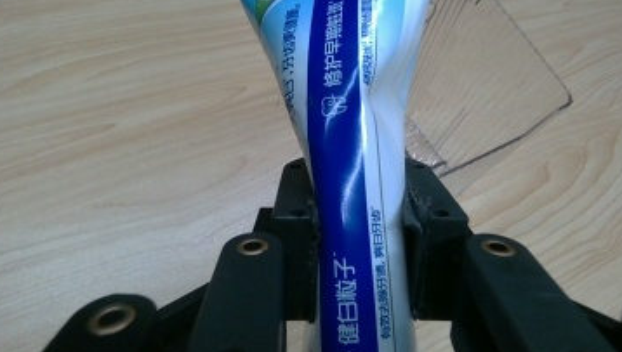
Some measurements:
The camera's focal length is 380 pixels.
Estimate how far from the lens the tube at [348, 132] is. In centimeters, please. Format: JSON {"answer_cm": 8.1}
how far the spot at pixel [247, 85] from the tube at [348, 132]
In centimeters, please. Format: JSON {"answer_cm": 23.4}
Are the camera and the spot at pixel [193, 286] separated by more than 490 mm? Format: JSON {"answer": false}
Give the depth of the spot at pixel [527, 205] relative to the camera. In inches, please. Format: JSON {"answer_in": 11.2}
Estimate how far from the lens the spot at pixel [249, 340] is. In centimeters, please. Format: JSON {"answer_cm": 5.2}
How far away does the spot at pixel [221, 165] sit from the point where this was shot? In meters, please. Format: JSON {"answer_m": 0.261}
